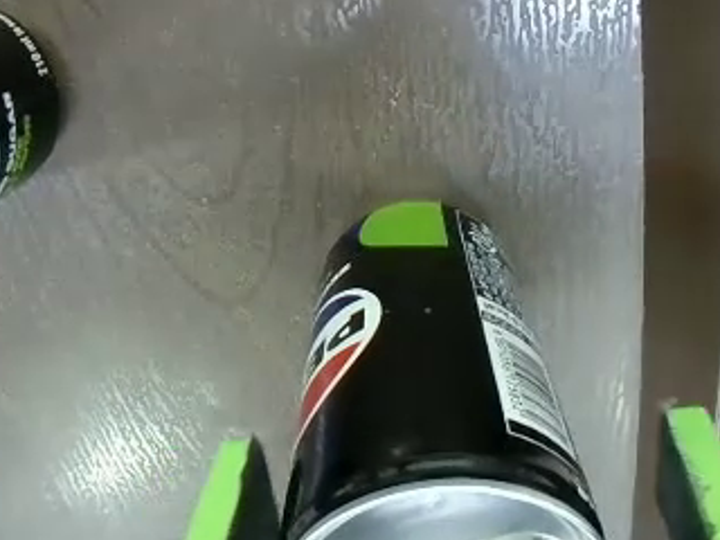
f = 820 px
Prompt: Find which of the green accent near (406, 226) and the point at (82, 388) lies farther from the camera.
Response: point at (82, 388)

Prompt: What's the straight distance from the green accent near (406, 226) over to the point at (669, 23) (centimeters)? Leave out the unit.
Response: 8.3

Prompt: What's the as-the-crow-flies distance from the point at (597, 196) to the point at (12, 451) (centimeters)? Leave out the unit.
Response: 20.7

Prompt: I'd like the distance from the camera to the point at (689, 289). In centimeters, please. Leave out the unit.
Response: 21.1

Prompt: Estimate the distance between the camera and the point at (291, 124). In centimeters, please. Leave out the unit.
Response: 20.5

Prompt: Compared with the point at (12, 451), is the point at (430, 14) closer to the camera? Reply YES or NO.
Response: YES

